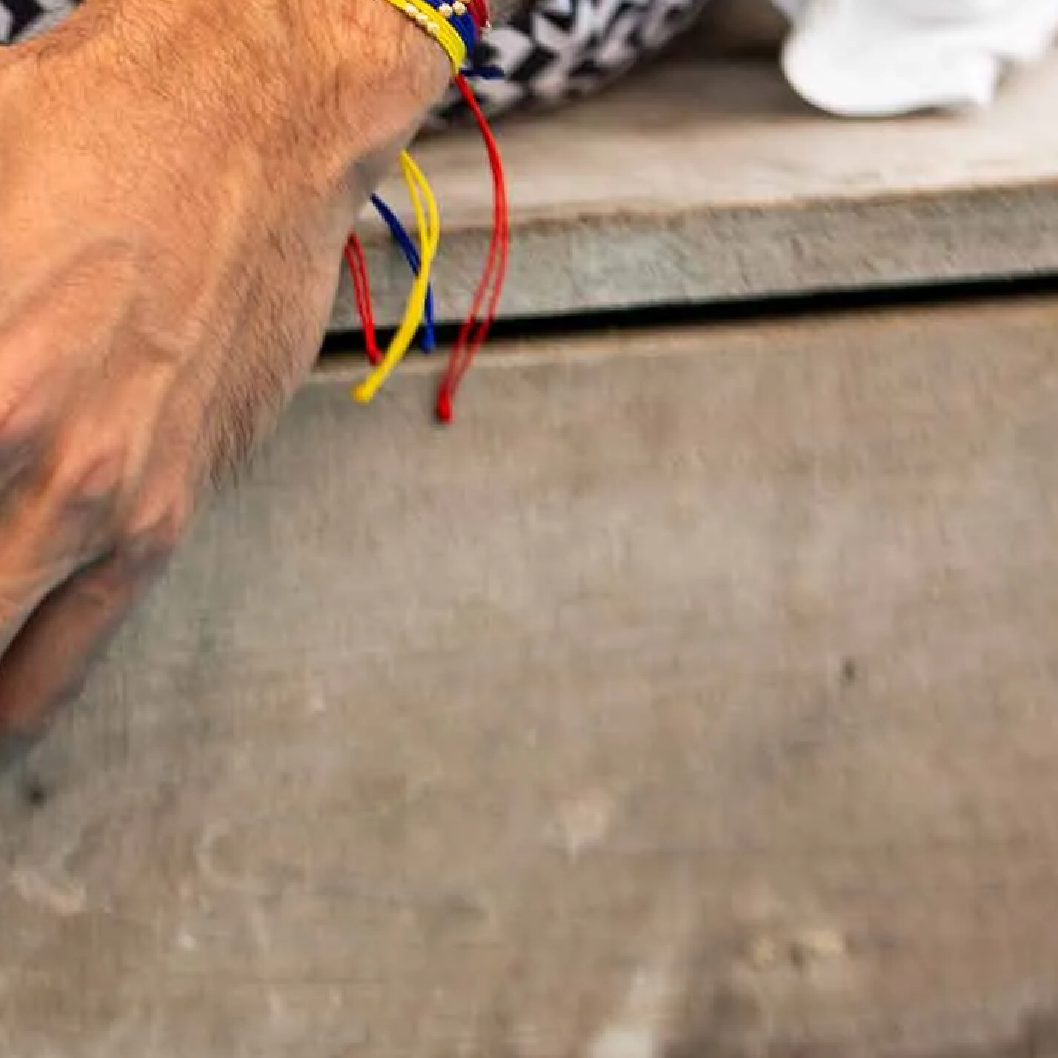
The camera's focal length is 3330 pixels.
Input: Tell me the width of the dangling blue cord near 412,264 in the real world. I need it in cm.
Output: 0.2
